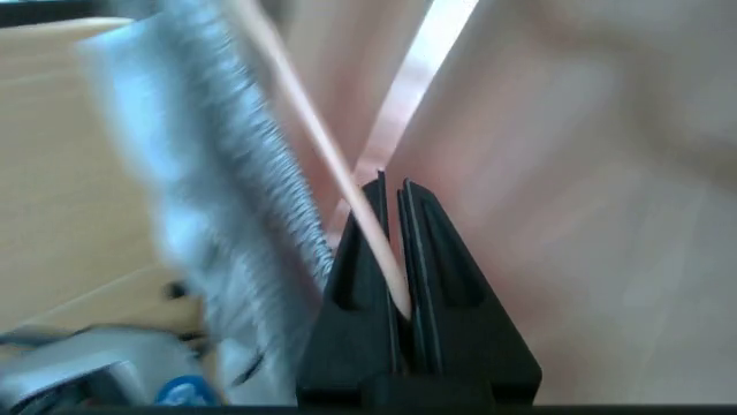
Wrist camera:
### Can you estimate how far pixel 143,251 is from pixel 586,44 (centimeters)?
Around 111.6 centimeters

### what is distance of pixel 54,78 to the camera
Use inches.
Around 46.8 inches

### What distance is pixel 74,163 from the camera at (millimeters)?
Around 1095 millimeters

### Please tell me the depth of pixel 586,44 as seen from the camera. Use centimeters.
Around 33.5 centimeters

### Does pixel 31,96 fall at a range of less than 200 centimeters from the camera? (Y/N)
Y

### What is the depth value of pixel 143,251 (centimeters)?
Around 104.1 centimeters

